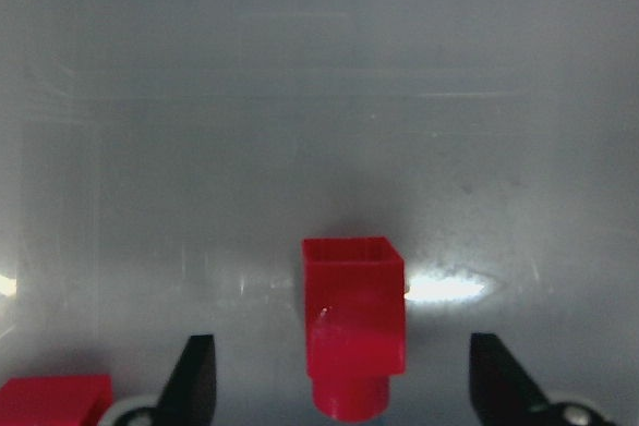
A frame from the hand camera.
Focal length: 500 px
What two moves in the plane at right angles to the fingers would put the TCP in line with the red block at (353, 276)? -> 0.2 centimetres to the right and 2.5 centimetres up
